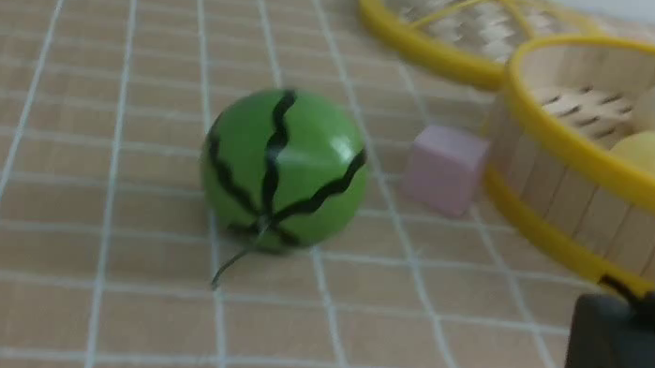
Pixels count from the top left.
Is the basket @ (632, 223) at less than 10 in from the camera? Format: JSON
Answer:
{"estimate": false}
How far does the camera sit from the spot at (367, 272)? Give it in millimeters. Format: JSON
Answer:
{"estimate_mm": 392}
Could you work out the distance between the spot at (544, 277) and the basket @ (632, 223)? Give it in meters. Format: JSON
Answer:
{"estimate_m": 0.049}
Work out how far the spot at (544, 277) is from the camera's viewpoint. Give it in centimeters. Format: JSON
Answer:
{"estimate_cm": 42.7}
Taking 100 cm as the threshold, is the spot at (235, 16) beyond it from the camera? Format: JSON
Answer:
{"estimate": false}
